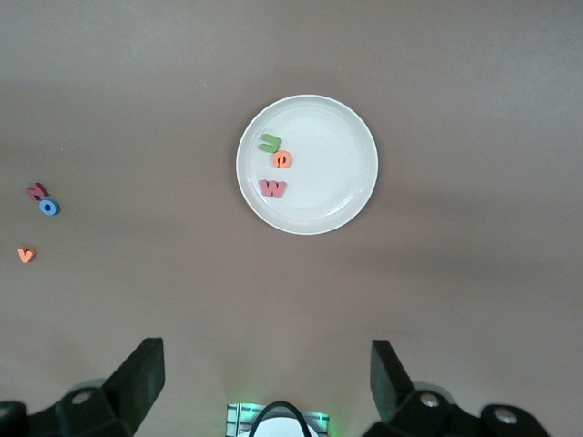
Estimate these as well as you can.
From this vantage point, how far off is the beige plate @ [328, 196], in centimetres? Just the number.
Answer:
52.7
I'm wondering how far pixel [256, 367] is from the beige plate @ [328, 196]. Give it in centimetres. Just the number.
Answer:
34.6
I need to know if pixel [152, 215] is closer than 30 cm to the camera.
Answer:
no
